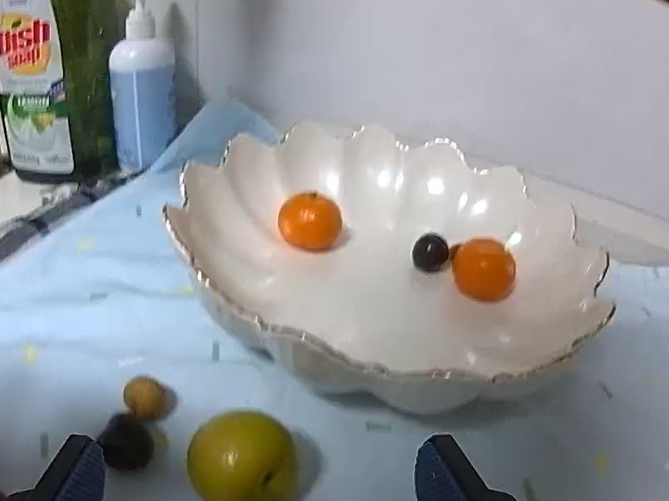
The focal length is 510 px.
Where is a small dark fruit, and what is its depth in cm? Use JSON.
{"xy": [430, 252], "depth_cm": 34.9}
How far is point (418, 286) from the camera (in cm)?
34.8
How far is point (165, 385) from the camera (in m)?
0.275
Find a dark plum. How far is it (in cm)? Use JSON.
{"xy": [126, 443], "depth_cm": 22.4}
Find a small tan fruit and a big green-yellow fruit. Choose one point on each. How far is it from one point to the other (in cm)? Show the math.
Small tan fruit: pixel (143, 397), depth: about 25.1 cm
Big green-yellow fruit: pixel (243, 462), depth: about 19.7 cm
Offset across the image: about 5.4 cm
Depth offset = 25.1 - 19.7 = 5.4 cm
Distance = sqrt(offset across the image^2 + depth offset^2) = sqrt(5.4^2 + 5.4^2) = 7.6 cm
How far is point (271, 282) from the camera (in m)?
0.342
